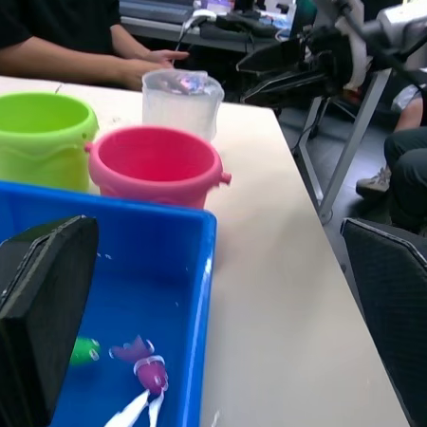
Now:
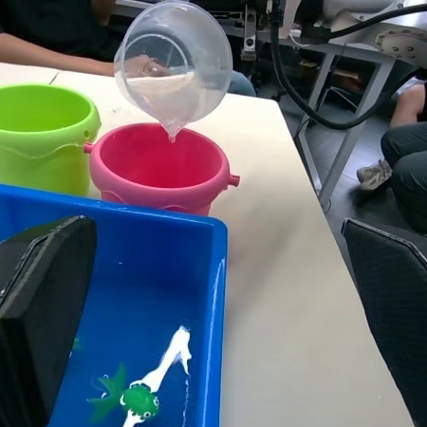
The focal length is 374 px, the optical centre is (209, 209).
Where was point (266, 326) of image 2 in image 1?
[258, 318]
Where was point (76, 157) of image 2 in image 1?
[76, 158]
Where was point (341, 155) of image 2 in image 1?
[341, 164]
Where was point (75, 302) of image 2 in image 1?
on the gripper
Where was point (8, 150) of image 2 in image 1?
[10, 150]
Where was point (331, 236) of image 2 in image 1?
[324, 235]
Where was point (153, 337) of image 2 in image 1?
[146, 325]
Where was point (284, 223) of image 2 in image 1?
[277, 223]
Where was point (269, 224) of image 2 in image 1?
[264, 223]
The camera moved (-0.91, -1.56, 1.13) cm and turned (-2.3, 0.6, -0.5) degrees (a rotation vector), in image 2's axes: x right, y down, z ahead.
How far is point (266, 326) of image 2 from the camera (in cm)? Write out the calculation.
Match in image 1: (258, 318)
Lens distortion: small
Without the rotation = (258, 318) rotated by (2.3, -0.6, 0.5) degrees = (253, 302)
Disparity in y = 302 − 326 = -24 px
Pixels from centre = 302 − 209 = 93 px
Depth = (focal length × move down − pixels from centre × move ahead) / disparity = (374 × (-1.56) − 93 × 1.13) / (-24) = (-583.44 − 105.09) / (-24) = -688.53 / (-24) = 28.7 cm
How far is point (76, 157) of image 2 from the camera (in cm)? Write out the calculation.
Match in image 1: (76, 158)
Lens distortion: small
Without the rotation = (76, 158) rotated by (2.3, -0.6, 0.5) degrees = (71, 141)
Disparity in y = 141 − 157 = -16 px
Pixels from centre = 141 − 209 = -68 px
Depth = (focal length × move down − pixels from centre × move ahead) / disparity = (374 × (-1.56) − (-68) × 1.13) / (-16) = (-583.44 − (-76.84)) / (-16) = -506.6 / (-16) = 31.7 cm
